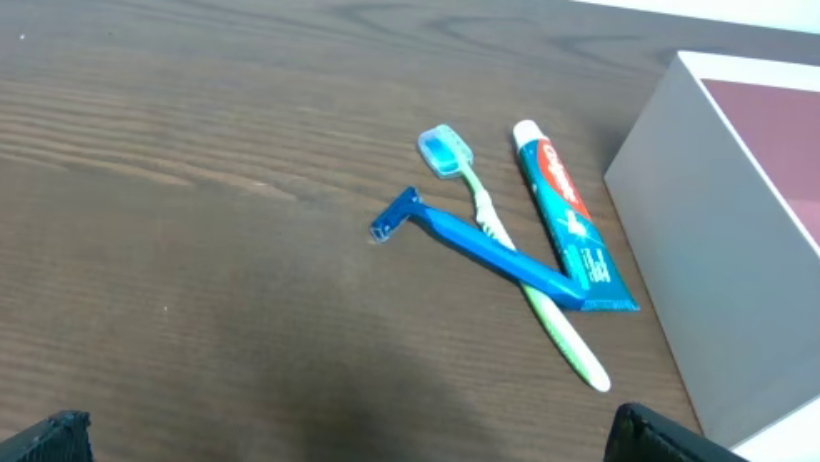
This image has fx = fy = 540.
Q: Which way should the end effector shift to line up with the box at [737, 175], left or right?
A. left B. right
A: B
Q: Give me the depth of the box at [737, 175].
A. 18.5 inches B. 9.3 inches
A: B
